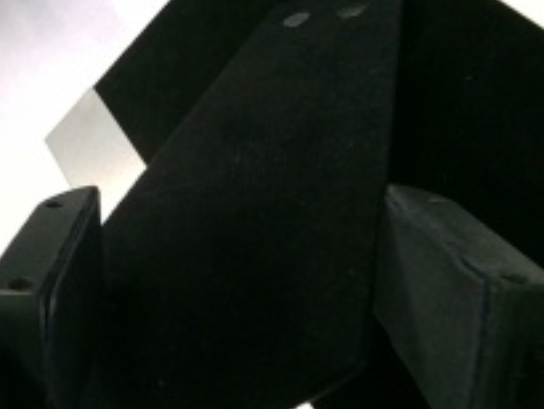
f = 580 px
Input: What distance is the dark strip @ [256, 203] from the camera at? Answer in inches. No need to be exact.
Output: 4 inches from the camera.
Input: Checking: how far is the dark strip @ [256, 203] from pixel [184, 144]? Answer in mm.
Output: Close to 30 millimeters.
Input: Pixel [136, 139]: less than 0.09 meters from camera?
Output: No
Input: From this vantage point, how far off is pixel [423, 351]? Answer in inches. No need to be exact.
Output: About 3 inches.
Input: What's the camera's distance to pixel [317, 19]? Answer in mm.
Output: Approximately 161 millimeters.
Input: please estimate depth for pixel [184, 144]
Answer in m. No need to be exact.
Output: About 0.12 meters.
